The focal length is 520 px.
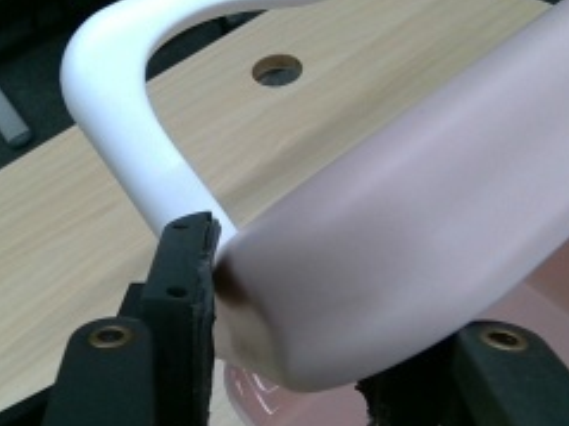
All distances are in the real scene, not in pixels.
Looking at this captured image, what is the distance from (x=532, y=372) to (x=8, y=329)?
37.8 cm

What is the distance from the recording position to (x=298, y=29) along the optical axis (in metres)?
0.553

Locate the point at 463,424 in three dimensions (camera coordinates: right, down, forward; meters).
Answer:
(0.026, 0.031, 0.077)

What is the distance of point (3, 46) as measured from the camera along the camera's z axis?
1672mm

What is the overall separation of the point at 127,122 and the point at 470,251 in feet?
0.304

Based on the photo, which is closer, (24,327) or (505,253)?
(505,253)

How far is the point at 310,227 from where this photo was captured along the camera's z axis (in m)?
0.081

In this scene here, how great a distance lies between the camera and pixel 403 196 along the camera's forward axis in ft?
0.267

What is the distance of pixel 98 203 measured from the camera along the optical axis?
1.397 feet

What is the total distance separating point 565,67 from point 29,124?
157.4 cm

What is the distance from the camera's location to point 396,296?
0.079m

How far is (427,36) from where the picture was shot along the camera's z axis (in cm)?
52.8

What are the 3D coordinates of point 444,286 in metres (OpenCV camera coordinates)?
(0.023, 0.011, 0.079)

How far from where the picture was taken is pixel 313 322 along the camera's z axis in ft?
0.265

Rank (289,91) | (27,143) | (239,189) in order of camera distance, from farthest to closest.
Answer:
(27,143)
(289,91)
(239,189)

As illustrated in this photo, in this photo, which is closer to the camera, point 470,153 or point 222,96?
point 470,153
